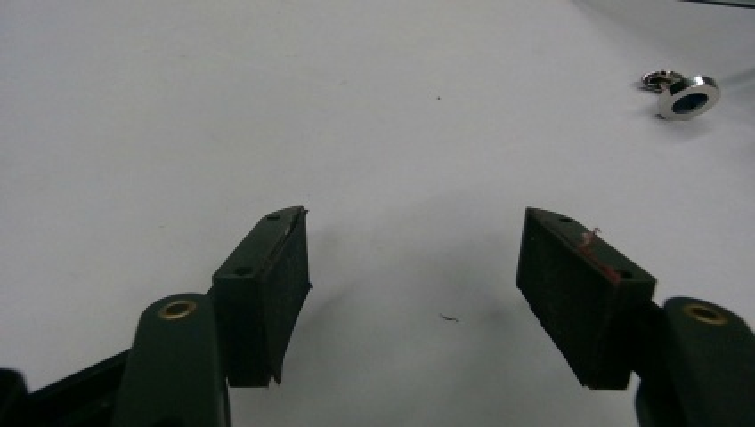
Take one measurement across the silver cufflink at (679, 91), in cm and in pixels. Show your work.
Actual size ≈ 1.7 cm
Endpoints: (675, 120), (682, 75)
Size in pixels = √((682 - 675)² + (120 - 75)²) = 46 px
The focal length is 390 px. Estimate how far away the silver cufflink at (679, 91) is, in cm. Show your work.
Distance from the camera = focal length · actual size / size in pixels = 390 · 1.7 / 46 = 14.4 cm
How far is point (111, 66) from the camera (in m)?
0.18
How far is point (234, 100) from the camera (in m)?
0.17
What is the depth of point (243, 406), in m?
0.10
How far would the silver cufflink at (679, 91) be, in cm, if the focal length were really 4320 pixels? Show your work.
Distance from the camera = focal length · actual size / size in pixels = 4320 · 1.7 / 46 = 159.7 cm
